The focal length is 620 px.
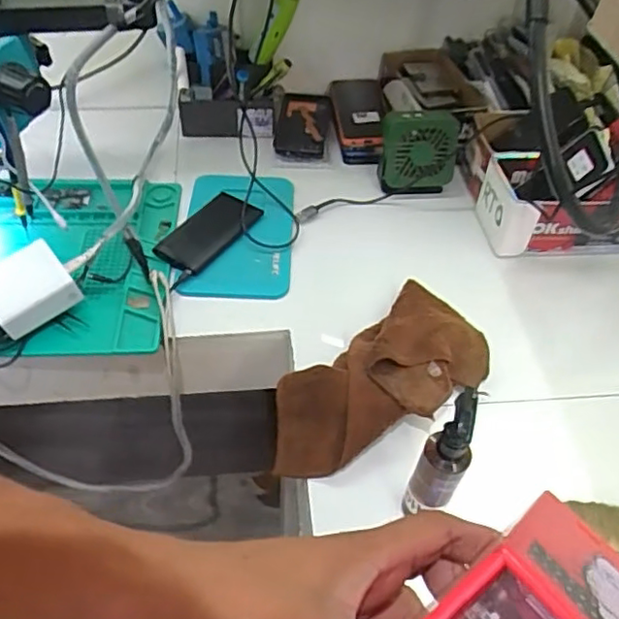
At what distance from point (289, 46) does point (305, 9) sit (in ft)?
0.337

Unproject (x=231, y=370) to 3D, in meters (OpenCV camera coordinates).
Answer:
(-0.095, 0.074, 0.760)

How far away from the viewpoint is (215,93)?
876 mm

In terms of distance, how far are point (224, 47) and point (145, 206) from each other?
24.1 centimetres

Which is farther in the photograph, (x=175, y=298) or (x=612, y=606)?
(x=175, y=298)

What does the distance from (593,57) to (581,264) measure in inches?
11.67

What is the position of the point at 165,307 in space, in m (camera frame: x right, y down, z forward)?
(-0.162, -0.003, 0.701)

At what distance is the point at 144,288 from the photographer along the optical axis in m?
0.726

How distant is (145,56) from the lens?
89.2 cm

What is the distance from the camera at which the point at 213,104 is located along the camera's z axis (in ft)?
2.901

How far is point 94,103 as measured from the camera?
96.4cm

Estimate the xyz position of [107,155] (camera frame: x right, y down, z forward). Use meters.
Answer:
(-0.301, -0.229, 0.925)

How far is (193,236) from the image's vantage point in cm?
78.5

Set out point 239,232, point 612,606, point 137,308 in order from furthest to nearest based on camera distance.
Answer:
point 239,232 → point 137,308 → point 612,606

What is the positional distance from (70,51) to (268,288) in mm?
350

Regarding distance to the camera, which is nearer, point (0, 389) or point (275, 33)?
point (0, 389)

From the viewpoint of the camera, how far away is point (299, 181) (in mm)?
876

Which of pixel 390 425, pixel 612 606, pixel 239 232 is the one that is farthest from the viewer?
pixel 239 232

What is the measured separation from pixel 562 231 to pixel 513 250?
0.060 meters

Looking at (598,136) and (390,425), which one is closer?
(390,425)

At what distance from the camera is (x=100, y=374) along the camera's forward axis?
28.48 inches

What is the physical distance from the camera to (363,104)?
0.992m

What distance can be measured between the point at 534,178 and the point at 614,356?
0.236 m
